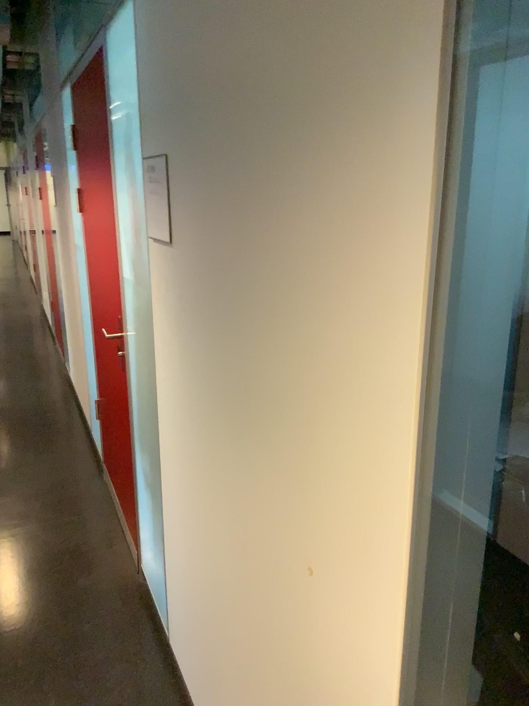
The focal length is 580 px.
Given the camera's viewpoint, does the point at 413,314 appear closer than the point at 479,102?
No

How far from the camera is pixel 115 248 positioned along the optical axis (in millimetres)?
2389

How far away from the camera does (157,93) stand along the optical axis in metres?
1.51

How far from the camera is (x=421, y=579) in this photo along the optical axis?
0.65 meters

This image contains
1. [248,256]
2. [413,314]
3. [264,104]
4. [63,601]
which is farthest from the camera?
[63,601]

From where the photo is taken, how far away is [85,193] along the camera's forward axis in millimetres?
2617

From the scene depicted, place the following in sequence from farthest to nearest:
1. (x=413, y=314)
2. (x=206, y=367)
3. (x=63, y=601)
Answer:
(x=63, y=601) → (x=206, y=367) → (x=413, y=314)

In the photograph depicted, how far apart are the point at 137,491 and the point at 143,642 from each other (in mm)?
547

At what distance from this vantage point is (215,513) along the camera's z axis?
139cm

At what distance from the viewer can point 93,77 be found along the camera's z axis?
2.40 m

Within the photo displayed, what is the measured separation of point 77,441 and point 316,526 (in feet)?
10.8

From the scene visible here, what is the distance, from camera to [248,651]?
1275 mm

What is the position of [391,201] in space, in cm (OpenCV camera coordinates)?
(13, -15, 62)

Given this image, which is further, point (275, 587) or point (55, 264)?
point (55, 264)

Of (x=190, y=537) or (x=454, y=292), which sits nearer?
(x=454, y=292)

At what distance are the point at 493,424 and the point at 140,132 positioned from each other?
1.41m

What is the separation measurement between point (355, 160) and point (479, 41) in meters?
0.18

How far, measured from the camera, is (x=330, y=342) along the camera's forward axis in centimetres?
77

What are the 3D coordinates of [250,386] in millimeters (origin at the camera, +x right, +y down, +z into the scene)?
(-23, 74, 1064)

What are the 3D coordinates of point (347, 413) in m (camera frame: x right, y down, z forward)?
(0.11, 0.09, 0.75)

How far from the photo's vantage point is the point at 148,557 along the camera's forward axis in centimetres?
232

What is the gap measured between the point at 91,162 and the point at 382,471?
7.33 feet

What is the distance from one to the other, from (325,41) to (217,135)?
16.0 inches
